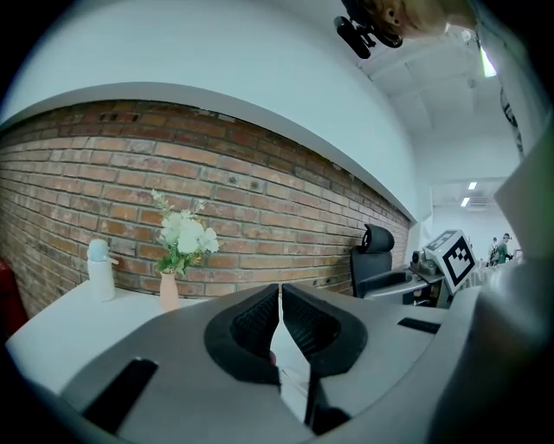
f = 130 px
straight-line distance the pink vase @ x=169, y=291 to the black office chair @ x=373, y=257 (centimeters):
96.7
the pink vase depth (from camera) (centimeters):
28.9
